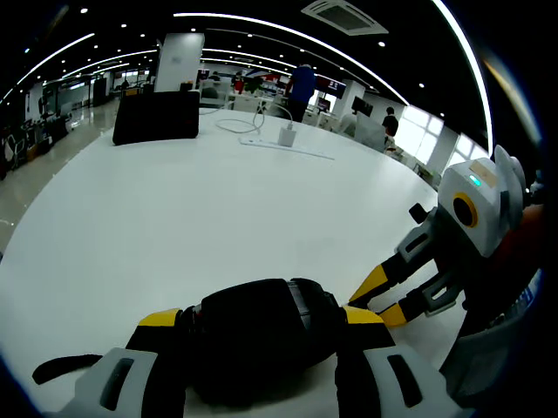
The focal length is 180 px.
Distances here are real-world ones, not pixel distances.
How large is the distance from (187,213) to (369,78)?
6704mm

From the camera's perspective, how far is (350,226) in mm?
271

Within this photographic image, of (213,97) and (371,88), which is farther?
(371,88)

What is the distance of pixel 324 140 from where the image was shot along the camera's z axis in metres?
0.765

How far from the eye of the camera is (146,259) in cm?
14.7

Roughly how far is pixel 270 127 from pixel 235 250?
2.107 ft

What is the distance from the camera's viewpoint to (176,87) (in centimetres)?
367.8

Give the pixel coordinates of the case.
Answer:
(261, 340)

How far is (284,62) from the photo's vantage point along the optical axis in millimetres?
4483

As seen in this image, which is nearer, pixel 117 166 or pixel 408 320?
pixel 408 320

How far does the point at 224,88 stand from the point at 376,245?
326.6cm

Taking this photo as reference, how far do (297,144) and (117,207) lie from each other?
54.1cm

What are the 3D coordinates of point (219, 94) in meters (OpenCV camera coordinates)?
(-0.817, -2.099, 2.510)

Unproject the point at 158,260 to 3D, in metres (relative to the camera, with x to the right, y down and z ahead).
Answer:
(-0.103, 0.038, 0.150)

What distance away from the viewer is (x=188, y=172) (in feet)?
0.912

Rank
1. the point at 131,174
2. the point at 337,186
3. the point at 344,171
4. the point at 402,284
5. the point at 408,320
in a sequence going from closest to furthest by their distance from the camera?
the point at 408,320
the point at 402,284
the point at 131,174
the point at 337,186
the point at 344,171

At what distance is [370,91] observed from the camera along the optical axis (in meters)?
4.819

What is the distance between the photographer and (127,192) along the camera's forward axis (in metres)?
0.207
